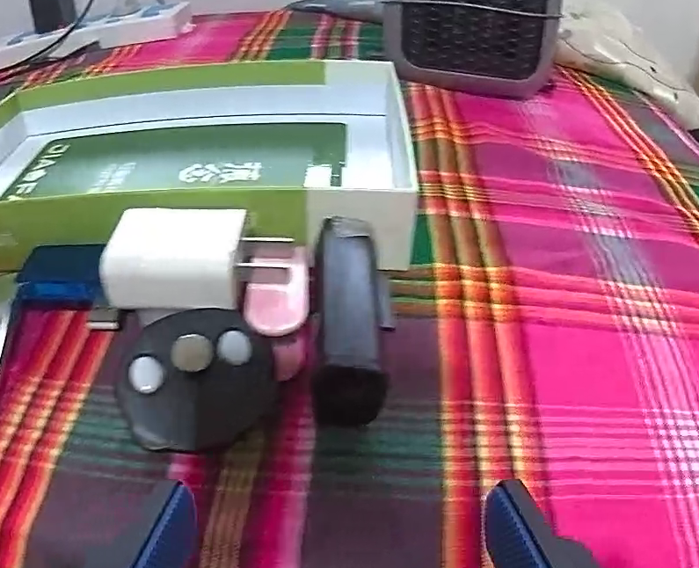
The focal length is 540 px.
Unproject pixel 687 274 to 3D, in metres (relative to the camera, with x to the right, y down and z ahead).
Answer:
(0.151, -0.008, 0.208)

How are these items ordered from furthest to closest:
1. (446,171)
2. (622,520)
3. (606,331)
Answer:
(446,171) > (606,331) > (622,520)

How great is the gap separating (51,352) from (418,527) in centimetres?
13.5

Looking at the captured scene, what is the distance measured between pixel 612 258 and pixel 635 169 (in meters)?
0.108

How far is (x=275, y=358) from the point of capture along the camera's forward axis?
0.150 m

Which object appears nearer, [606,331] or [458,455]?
[458,455]

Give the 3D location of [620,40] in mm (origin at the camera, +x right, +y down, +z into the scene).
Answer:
(270, -253, 459)

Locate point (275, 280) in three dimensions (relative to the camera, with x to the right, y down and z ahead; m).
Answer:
(-0.022, -0.001, 0.159)

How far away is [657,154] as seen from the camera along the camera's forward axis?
307 millimetres

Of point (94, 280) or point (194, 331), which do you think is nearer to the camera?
point (194, 331)

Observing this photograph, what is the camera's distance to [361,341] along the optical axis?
0.140 m

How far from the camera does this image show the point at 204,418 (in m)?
0.137

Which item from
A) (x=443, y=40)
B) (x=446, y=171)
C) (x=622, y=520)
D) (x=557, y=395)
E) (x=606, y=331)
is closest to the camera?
(x=622, y=520)

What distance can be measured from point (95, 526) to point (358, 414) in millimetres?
79

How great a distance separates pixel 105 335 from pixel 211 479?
0.071 m

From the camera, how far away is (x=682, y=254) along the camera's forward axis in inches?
8.63

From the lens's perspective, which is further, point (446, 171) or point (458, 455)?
point (446, 171)

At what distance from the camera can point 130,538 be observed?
8.2 centimetres

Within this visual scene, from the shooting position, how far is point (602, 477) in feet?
0.444

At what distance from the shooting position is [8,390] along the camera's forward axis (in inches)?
6.06

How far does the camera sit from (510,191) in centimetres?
25.0

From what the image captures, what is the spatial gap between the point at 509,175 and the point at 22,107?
29.6cm

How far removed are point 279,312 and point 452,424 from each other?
2.33 inches
